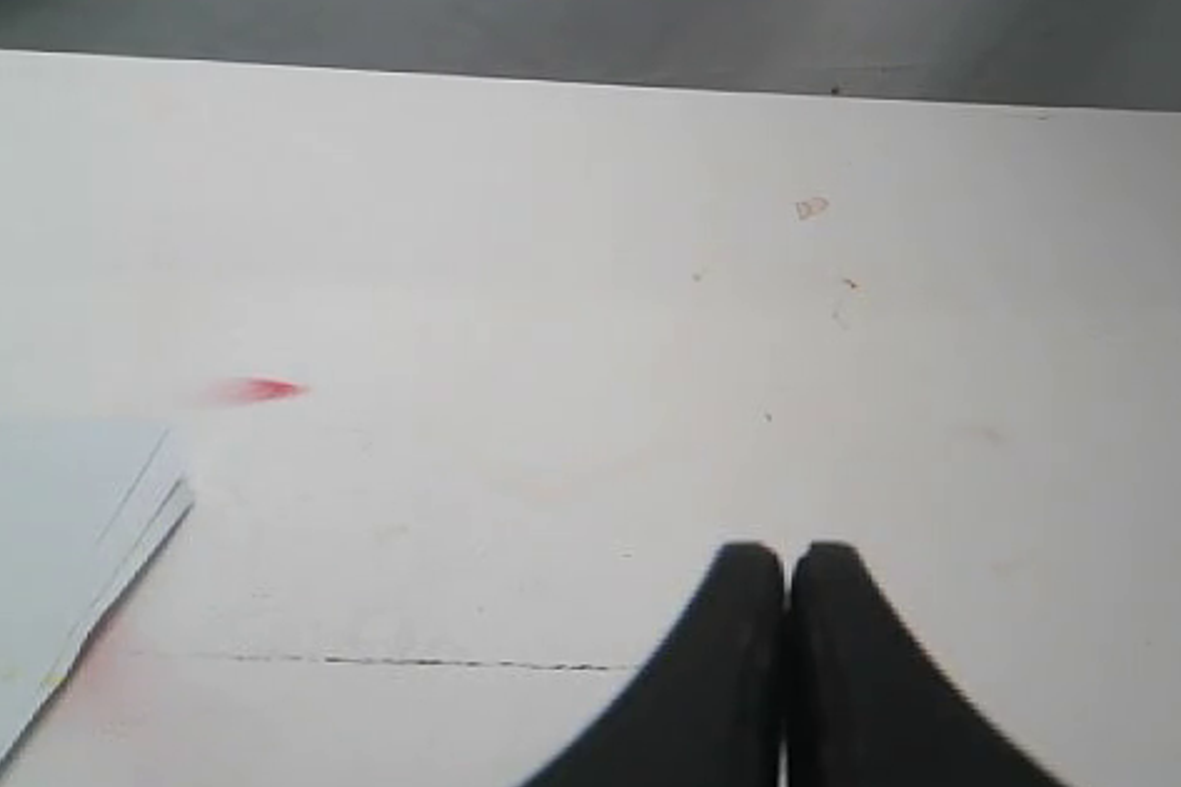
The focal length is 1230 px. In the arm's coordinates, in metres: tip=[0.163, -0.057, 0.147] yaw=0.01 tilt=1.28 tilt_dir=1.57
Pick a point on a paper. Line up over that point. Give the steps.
Paper: pixel (76, 495)
Where the gripper would land: below the picture
Gap right in the picture: about -0.199 m
Gap up in the picture: about 0.199 m
Picture right, in the arm's axes = (cos(yaw), sin(yaw)) = (cos(0.01), sin(0.01)) = (1.000, 0.010)
Picture up, in the arm's axes = (-sin(yaw), cos(yaw)) = (-0.010, 1.000)
Move = gap right * picture right + gap up * picture up = -0.199 * (1.000, 0.010) + 0.199 * (-0.010, 1.000) = (-0.201, 0.197) m
Goal = tip + move = (0.163, -0.057) + (-0.201, 0.197) = (-0.038, 0.140) m
Length of the move = sqrt((-0.201)^2 + 0.197^2) = 0.281 m
Lined up already (within 0.02 m)? 0.281 >= 0.02, so no
